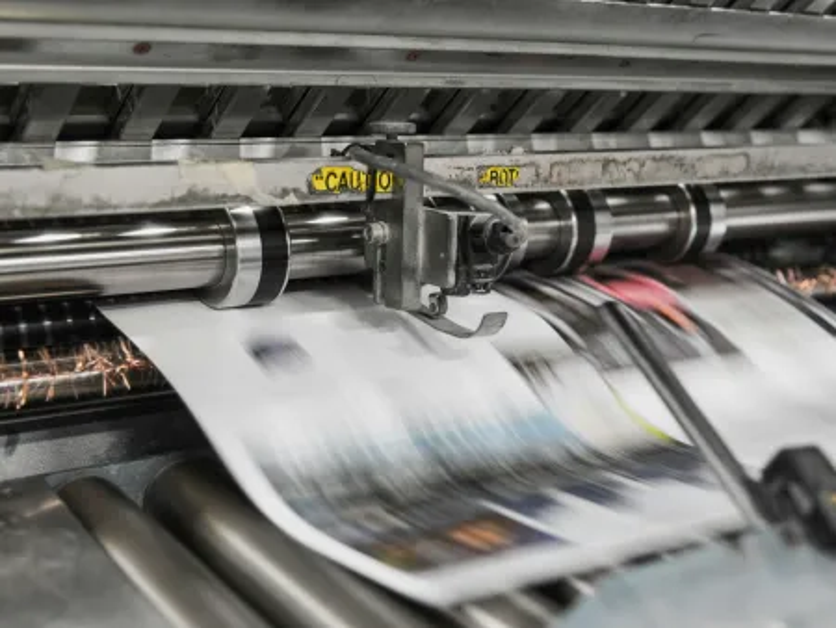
The distance from the camera to the cylindrical bearing @ (251, 259) is 1.132 metres.
The distance from the camera to the metal clamp @ (430, 246) is 1.139 metres.
The distance from the camera to the yellow caution label @ (346, 181) is 1.176 metres.
